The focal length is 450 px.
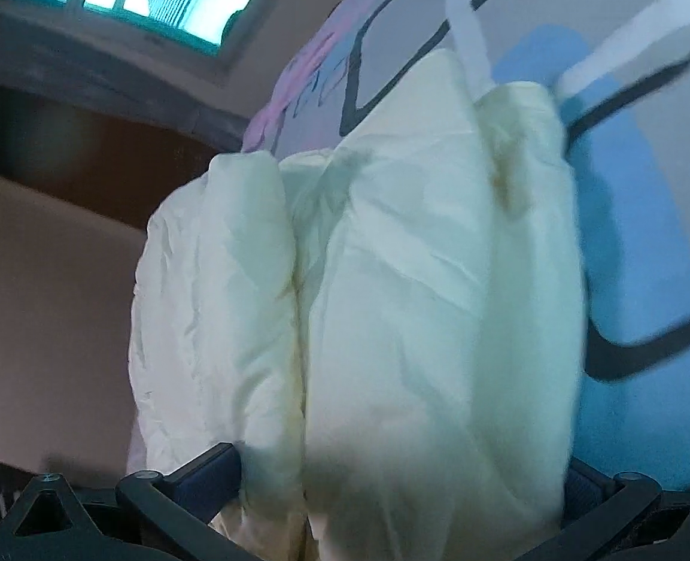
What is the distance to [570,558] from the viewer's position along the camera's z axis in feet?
0.178

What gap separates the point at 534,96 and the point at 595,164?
33 millimetres

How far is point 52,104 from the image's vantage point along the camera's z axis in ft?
6.318

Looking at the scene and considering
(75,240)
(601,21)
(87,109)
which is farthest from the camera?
(75,240)

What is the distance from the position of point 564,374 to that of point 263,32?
2101 millimetres

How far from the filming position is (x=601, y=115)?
13.8 cm

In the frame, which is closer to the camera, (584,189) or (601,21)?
(584,189)

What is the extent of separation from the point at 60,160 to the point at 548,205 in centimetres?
289.0

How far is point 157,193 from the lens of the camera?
251.6cm

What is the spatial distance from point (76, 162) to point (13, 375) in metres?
1.266

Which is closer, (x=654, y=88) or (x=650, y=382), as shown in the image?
(x=650, y=382)

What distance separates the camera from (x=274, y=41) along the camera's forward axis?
1.828 metres

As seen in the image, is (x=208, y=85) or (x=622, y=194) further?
(x=208, y=85)

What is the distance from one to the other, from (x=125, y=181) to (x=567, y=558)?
2.808 meters

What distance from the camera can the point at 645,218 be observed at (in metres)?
0.111

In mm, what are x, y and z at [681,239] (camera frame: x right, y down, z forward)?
(91, -15, 98)

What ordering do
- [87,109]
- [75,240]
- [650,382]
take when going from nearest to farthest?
[650,382] < [87,109] < [75,240]

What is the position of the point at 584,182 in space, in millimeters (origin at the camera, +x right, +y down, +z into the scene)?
(74, -33, 125)

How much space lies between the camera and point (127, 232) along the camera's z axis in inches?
109.03

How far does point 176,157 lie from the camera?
7.565ft

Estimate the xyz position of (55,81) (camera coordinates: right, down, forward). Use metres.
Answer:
(-1.435, -1.034, 1.727)

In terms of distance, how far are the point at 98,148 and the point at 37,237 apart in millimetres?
753

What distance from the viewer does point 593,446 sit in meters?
0.091
